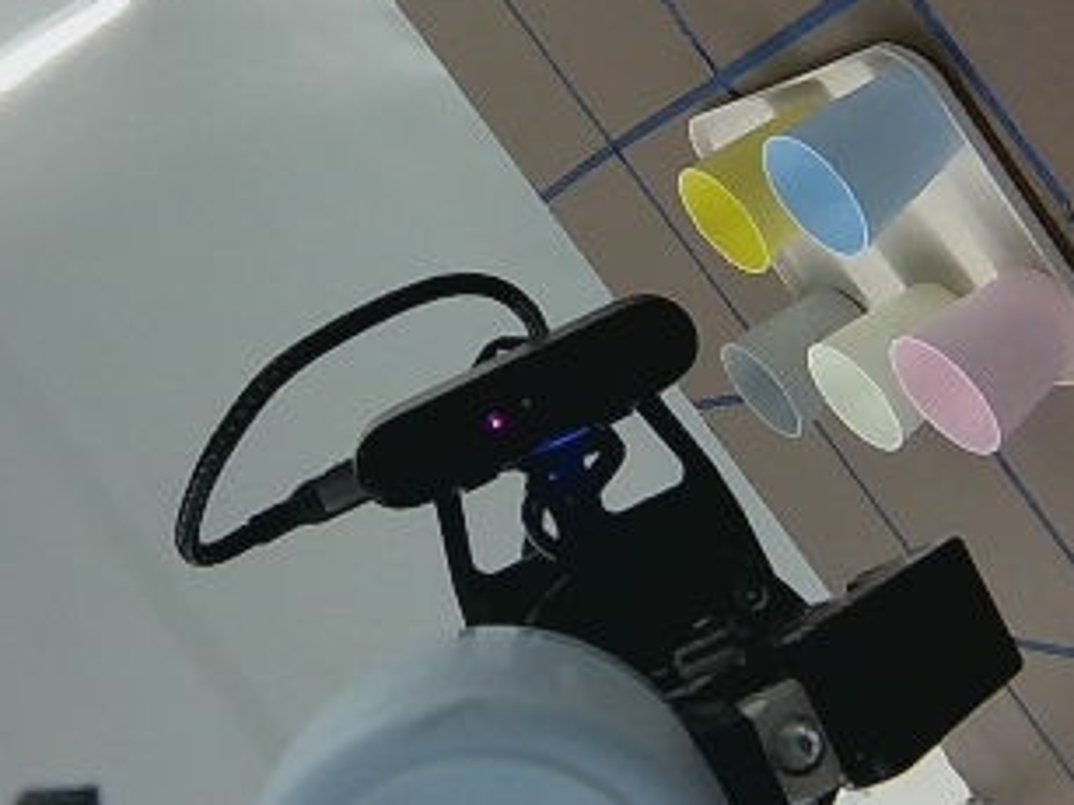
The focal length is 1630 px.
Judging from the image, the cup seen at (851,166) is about 10 centimetres long.
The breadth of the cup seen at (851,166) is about 7 centimetres.
